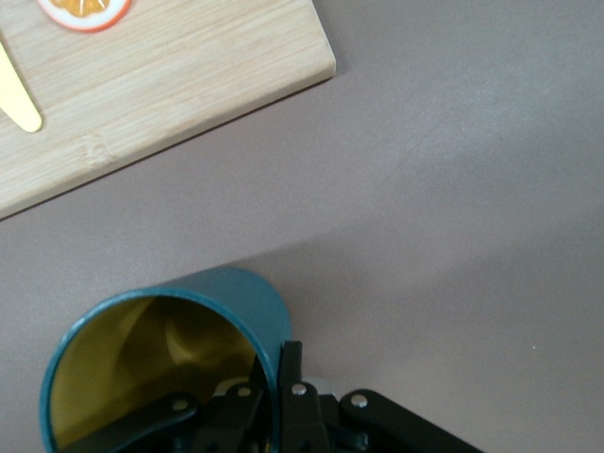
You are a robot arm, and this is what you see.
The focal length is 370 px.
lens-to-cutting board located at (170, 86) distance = 0.20 m.
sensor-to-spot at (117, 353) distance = 0.16 m.
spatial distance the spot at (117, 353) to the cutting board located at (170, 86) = 0.14 m.
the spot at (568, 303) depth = 0.21 m.
